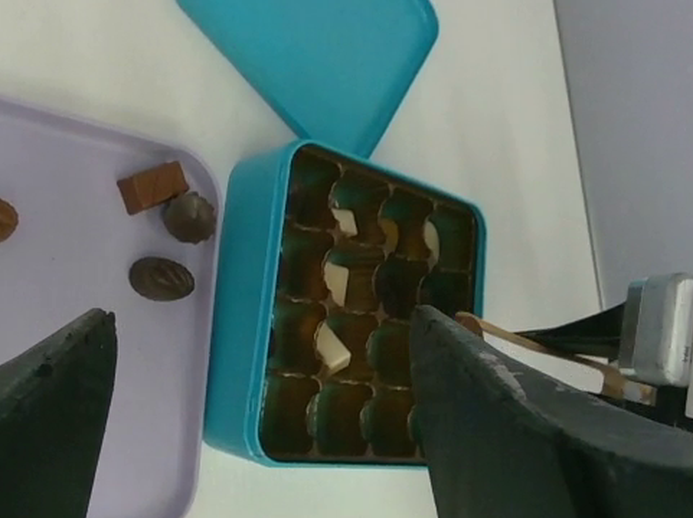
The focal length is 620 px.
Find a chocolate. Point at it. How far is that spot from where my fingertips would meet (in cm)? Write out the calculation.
Where the fingertips would meet: at (260, 319), depth ≈ 14.9 cm
Chocolate: at (189, 216), depth ≈ 34.4 cm
Forward = object depth - fingertip depth = 34.4 - 14.9 = 19.5 cm
Right of the fingertips ≈ -4.2 cm
Down from the fingertips ≈ -3.2 cm
Straight-line distance = √(forward² + right² + down²) = √(19.5² + (-4.2)² + (-3.2)²) = 20.2 cm
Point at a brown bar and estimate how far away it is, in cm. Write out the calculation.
Location: (154, 184)
Edges: (123, 198), (183, 175)
Apparent span = √((183 - 123)² + (198 - 175)²) = 64 px
Real span ≈ 3.6 cm
Distance = focal length × real span / apparent span = 620 × 3.6 / 64 = 34.9 cm
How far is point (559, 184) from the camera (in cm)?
61.7
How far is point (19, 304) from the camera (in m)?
0.31
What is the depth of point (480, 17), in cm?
56.7
